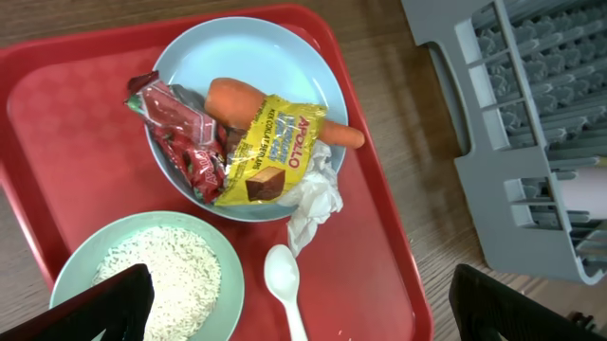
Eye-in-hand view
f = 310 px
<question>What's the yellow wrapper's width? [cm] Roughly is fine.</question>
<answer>Probably around 5 cm.</answer>
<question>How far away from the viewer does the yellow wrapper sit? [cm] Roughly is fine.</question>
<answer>Roughly 21 cm from the viewpoint.</answer>
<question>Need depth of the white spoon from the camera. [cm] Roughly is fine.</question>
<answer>28 cm.</answer>
